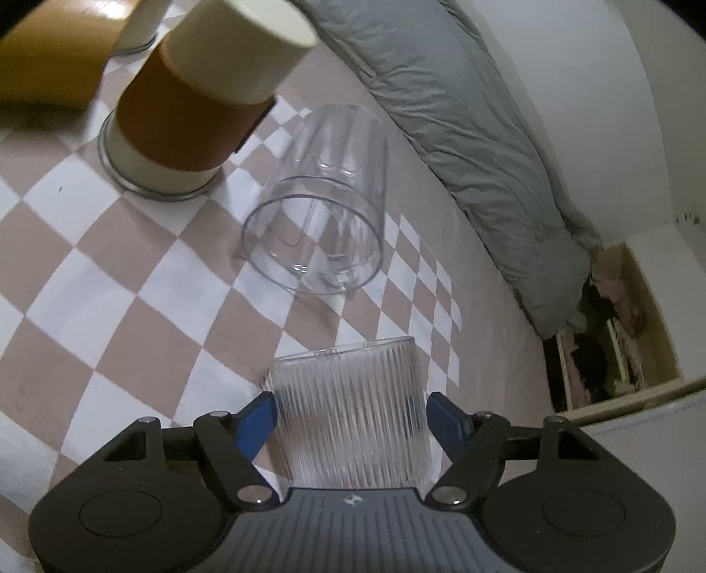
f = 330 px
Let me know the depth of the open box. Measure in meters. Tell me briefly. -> It's 1.102 metres away.
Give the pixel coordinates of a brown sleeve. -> (190,115)
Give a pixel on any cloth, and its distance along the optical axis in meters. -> (110,264), 0.115 metres
